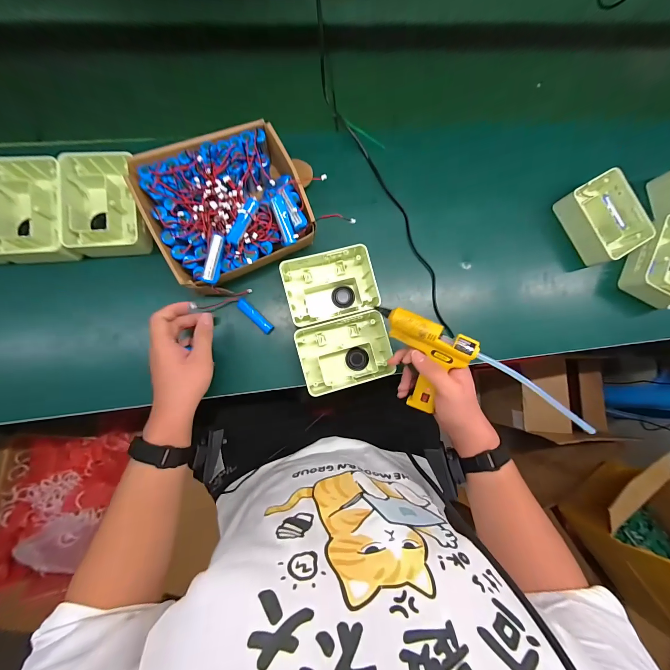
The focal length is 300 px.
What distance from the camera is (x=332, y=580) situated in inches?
9.89

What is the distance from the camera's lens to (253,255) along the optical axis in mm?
434

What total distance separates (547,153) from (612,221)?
0.627 feet

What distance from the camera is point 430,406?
415mm

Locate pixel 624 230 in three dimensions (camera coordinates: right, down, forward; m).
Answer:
(0.531, -0.192, 0.544)

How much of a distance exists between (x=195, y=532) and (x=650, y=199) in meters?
1.119

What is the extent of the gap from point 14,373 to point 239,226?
661mm

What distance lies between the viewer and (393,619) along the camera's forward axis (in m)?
0.219

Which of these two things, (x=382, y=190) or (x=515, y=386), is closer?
(x=382, y=190)

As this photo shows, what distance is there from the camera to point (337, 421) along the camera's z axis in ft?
1.983

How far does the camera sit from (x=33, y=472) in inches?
31.40

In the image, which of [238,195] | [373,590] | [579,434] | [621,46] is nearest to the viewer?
[373,590]

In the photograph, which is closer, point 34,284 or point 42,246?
point 42,246

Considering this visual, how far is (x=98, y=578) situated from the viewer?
323mm

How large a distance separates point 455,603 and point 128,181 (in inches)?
23.15

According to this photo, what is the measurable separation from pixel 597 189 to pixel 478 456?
0.547m

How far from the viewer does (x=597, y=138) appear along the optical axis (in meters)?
0.618

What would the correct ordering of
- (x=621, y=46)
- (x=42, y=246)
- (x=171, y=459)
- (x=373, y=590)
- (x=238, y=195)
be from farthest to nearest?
(x=621, y=46)
(x=42, y=246)
(x=238, y=195)
(x=171, y=459)
(x=373, y=590)

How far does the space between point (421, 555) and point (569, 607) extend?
7.14 inches

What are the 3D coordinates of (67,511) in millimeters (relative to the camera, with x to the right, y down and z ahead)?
(-687, 452, 762)

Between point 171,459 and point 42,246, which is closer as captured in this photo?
point 171,459

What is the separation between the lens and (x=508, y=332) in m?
0.853

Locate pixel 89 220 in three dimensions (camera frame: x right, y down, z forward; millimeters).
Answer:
(-390, -182, 471)
